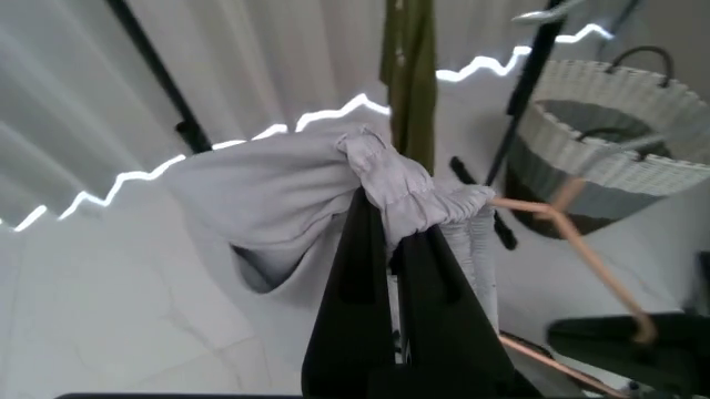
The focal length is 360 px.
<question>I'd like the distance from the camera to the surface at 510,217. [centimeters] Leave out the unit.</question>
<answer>128.6</answer>
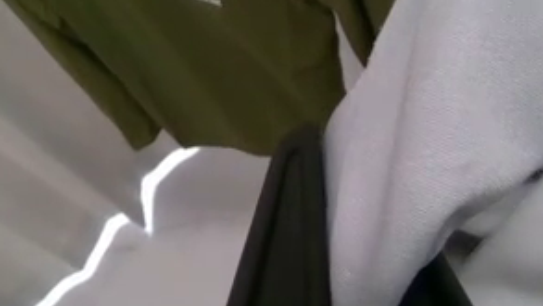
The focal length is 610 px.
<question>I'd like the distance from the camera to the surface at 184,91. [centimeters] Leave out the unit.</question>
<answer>82.4</answer>
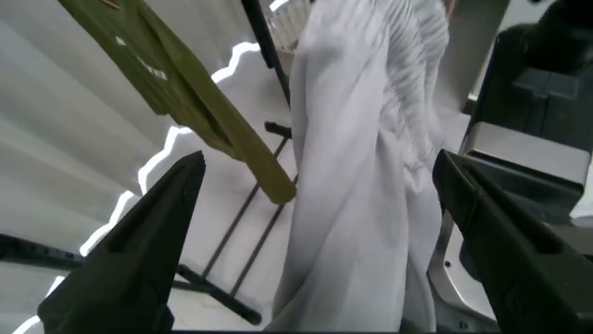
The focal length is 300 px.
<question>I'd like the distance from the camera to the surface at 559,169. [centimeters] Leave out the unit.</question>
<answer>38.5</answer>
